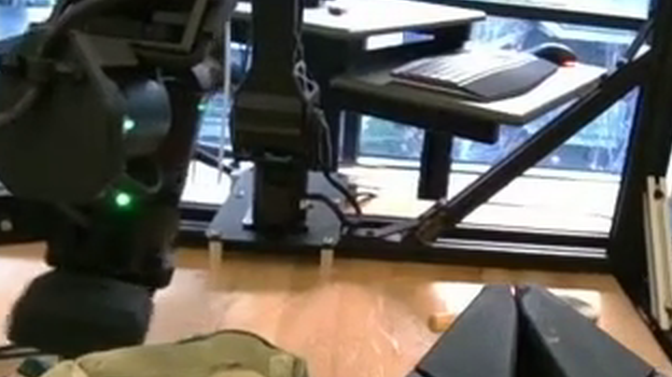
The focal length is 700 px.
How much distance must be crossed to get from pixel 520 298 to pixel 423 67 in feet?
3.914

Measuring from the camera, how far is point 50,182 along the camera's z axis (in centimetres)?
34.2

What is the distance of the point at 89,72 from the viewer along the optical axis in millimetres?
336

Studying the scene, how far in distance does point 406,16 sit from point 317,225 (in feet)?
2.852

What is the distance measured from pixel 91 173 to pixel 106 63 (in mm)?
53

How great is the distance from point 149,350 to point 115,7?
18.2cm

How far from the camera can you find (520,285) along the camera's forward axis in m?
0.678

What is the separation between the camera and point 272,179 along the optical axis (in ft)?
2.292

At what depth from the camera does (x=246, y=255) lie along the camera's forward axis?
70.7 centimetres

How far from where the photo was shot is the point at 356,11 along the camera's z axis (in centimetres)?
144.0

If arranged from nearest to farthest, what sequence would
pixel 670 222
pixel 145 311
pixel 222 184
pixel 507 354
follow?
pixel 507 354, pixel 145 311, pixel 670 222, pixel 222 184

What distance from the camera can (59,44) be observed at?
0.355m

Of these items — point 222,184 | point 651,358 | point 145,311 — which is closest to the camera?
point 145,311

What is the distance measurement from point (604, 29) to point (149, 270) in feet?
10.924

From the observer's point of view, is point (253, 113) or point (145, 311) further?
point (253, 113)

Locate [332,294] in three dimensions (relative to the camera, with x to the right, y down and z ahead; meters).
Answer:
(-0.001, 0.096, 0.643)

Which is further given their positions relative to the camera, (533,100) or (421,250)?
(533,100)

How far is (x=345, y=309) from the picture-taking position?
24.36 inches

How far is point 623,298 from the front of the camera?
658 mm

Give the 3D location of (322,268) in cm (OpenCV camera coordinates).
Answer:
(-1.1, 7.7, 68.7)

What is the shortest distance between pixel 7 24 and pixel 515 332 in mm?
2348

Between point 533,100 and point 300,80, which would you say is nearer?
point 300,80

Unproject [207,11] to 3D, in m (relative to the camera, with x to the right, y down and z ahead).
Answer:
(-0.067, -0.095, 0.391)
